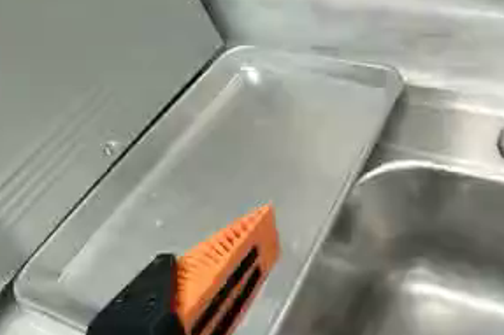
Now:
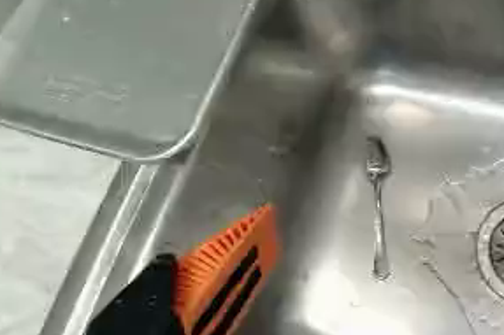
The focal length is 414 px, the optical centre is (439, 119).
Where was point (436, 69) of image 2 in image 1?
[471, 271]
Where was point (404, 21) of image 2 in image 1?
[447, 229]
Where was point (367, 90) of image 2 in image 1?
[404, 287]
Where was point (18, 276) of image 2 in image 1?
out of view
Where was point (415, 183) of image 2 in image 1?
out of view
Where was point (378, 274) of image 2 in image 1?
out of view
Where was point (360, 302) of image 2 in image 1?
out of view
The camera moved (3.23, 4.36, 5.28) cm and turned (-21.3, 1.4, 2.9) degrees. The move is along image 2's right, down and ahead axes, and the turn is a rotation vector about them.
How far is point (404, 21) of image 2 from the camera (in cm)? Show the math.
In image 1: (447, 229)
Lens distortion: small
Without the rotation = (447, 229) rotated by (21.3, -1.4, -2.9) degrees = (438, 72)
Disparity in y = 72 − 21 = 51 px
Pixels from centre = 72 − 119 = -47 px
Depth = (focal length × move down − pixels from centre × move ahead) / disparity = (414 × 4.36 − (-47) × 5.28) / 51 = (1805.04 − (-248.16)) / 51 = 2053.2 / 51 = 40.3 cm
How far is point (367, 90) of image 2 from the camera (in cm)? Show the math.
In image 1: (404, 287)
Lens distortion: small
Without the rotation = (404, 287) rotated by (21.3, -1.4, -2.9) degrees = (401, 127)
Disparity in y = 127 − 90 = 37 px
Pixels from centre = 127 − 119 = 8 px
Depth = (focal length × move down − pixels from centre × move ahead) / disparity = (414 × 4.36 − 8 × 5.28) / 37 = (1805.04 − 42.24) / 37 = 1762.8 / 37 = 47.6 cm
